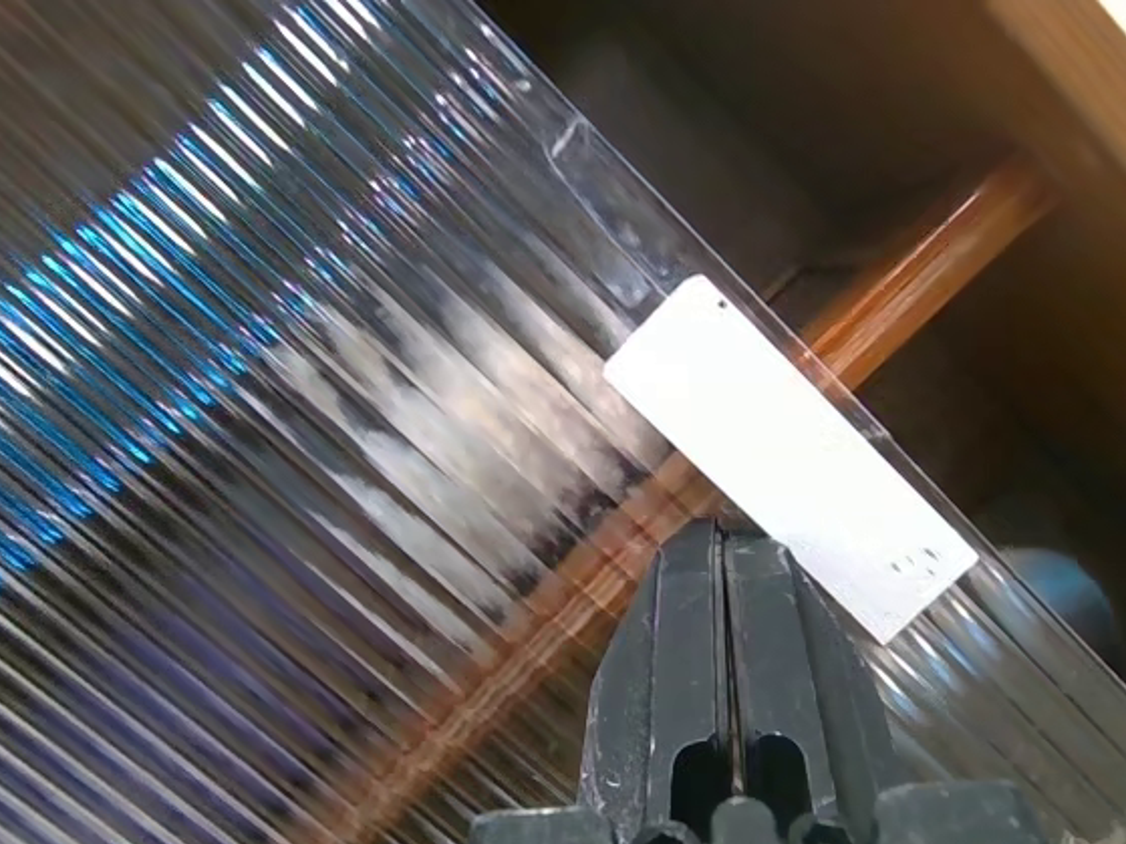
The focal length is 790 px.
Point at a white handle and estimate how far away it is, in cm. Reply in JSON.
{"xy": [786, 454], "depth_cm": 10.2}
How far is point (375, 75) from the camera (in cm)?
11.1
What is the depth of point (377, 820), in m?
0.136
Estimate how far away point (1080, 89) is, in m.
0.115
